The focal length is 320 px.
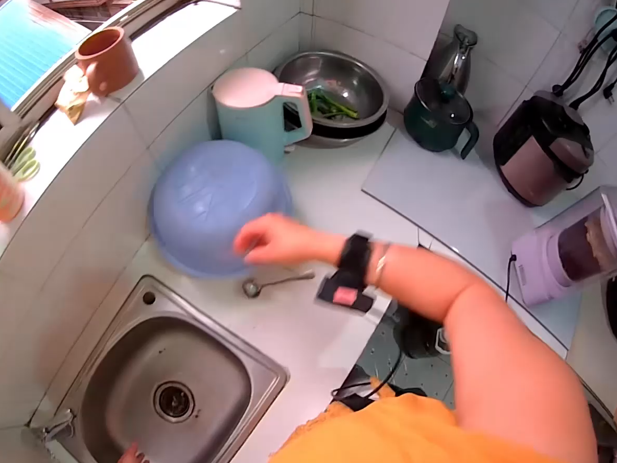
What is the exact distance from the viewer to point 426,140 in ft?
2.695

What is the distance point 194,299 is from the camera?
648mm

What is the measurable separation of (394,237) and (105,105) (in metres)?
0.652

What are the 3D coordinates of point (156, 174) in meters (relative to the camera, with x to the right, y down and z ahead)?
(-0.301, -0.123, 0.591)

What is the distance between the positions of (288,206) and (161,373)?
1.758ft

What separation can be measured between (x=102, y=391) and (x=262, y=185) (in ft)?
2.244

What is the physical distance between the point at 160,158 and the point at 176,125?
7.6cm

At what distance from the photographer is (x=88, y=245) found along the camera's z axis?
1.612ft

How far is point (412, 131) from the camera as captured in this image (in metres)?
0.820

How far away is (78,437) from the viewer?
1.582 ft

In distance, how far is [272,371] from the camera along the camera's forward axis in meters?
0.602

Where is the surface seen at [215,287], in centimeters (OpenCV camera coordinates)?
(-19.8, 11.9, 65.9)

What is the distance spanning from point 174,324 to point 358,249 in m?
0.587

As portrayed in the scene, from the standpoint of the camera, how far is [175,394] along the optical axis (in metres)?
0.697

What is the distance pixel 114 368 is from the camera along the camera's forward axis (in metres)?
0.673

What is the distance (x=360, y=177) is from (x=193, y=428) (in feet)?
2.494

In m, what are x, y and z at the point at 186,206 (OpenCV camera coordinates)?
(-0.203, -0.046, 0.513)

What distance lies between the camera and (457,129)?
0.826 m
